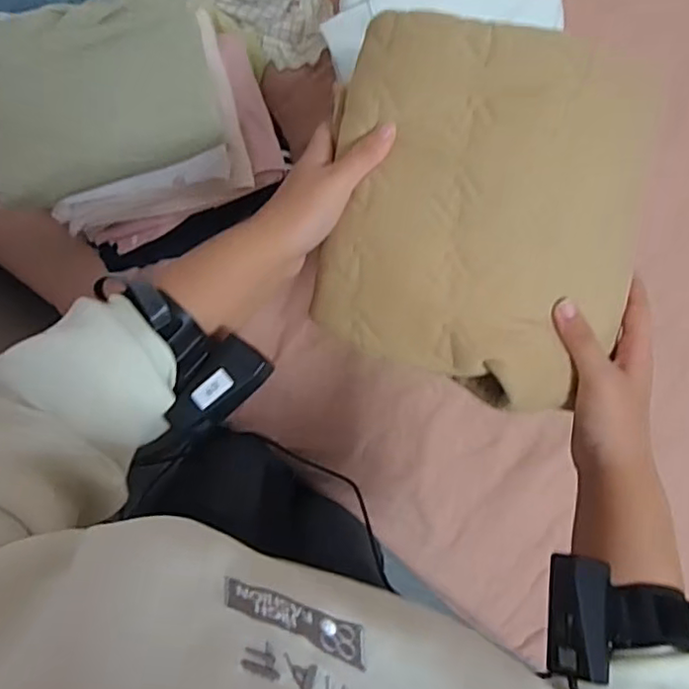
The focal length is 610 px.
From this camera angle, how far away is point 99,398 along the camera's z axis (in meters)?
0.333

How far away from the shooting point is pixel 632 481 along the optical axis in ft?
1.362

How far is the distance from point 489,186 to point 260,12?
48.1cm

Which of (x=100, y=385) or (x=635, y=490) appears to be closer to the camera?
(x=100, y=385)

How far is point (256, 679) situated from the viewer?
19.6 centimetres

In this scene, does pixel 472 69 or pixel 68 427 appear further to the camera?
pixel 472 69

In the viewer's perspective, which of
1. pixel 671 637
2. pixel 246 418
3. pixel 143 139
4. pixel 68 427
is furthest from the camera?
pixel 246 418

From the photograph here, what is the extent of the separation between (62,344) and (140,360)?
0.044 metres

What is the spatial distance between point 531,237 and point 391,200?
9.8cm

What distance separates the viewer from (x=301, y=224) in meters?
0.415

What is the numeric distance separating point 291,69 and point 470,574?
2.306 ft

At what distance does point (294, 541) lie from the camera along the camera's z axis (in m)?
0.671

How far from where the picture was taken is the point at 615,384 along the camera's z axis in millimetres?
419

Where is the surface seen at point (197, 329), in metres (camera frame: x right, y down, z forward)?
(-0.092, -0.009, 0.376)

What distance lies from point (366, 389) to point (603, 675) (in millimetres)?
483

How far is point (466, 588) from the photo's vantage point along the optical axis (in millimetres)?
850

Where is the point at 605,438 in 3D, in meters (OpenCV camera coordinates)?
(0.174, 0.063, 0.420)

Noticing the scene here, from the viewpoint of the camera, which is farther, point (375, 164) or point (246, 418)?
point (246, 418)

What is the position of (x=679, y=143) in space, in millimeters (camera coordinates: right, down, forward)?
(413, -248, 784)

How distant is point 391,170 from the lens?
1.374 ft

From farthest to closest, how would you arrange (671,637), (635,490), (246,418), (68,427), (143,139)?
(246,418) → (143,139) → (635,490) → (671,637) → (68,427)

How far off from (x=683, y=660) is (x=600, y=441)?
13.4 cm

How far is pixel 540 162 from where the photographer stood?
42.1 centimetres
